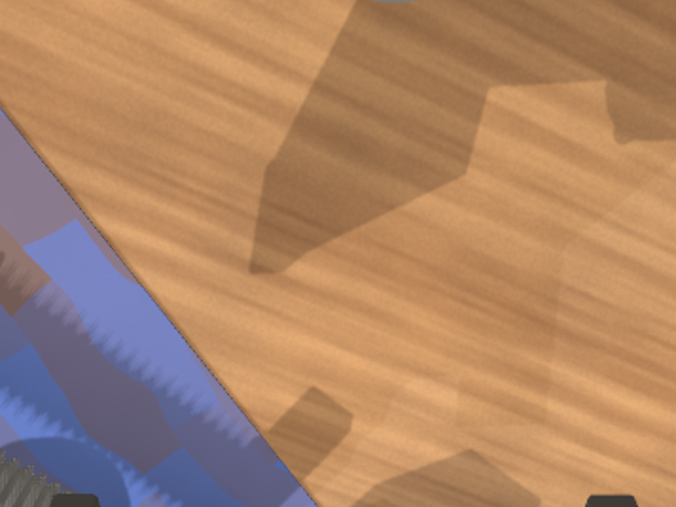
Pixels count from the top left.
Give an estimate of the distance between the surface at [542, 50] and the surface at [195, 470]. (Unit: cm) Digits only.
11.2
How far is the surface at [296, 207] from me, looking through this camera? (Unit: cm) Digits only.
15.1
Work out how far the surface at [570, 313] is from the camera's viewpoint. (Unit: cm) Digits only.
16.4
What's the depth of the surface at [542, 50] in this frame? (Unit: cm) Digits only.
14.9
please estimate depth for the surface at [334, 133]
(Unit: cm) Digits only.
14.8
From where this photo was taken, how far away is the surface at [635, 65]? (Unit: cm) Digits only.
15.2
